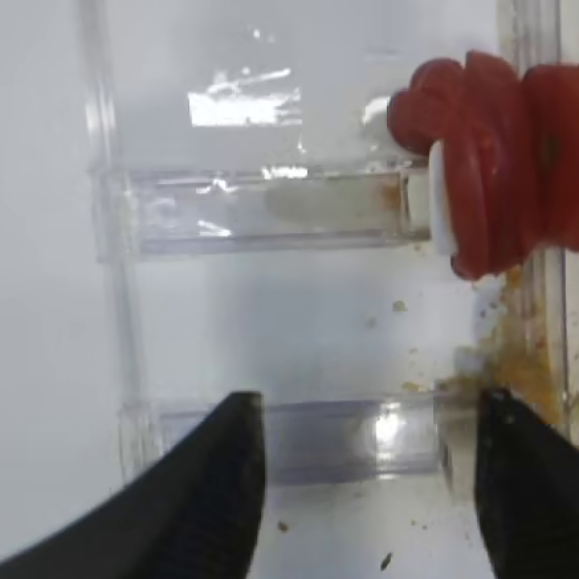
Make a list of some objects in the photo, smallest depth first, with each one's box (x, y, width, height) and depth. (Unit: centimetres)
red tomato piece: [462, 98, 53, 175]; 20.6 cm
red tomato piece: [444, 117, 46, 163]; 20.8 cm
red tomato piece: [465, 52, 78, 220]; 21.2 cm
red tomato piece: [409, 58, 55, 45]; 21.4 cm
red tomato piece: [387, 90, 63, 66]; 22.1 cm

